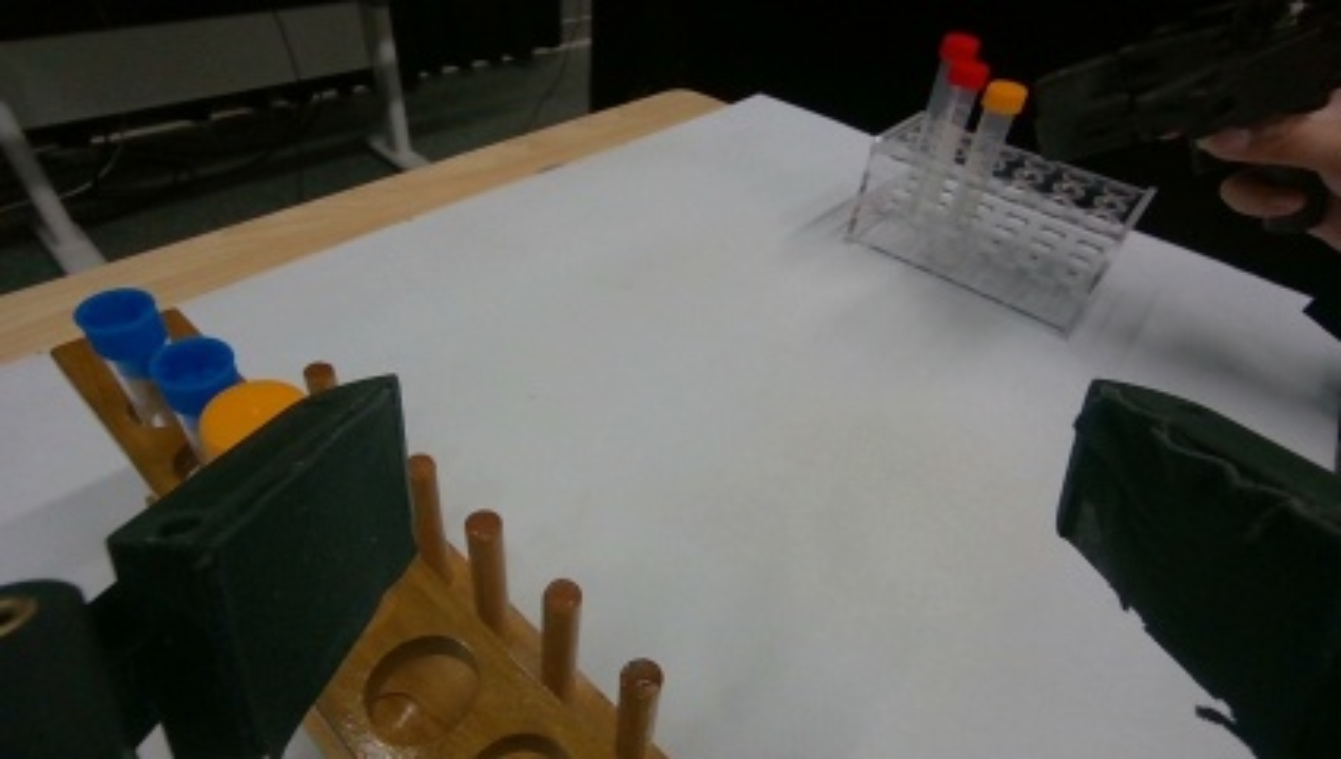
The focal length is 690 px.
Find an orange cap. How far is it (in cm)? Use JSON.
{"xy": [248, 403], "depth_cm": 14.0}
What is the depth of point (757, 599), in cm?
26.0
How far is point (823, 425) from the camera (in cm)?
33.6
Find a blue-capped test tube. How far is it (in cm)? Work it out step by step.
Position in the image: (118, 317)
Edges: (110, 371), (167, 336)
Size in the image = √((167 − 110)² + (371 − 336)²) = 67 px
Actual size ≈ 1.6 cm
Depth = focal length × actual size / size in the image = 690 × 1.6 / 67 = 16.5 cm
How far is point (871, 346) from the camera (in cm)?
38.8
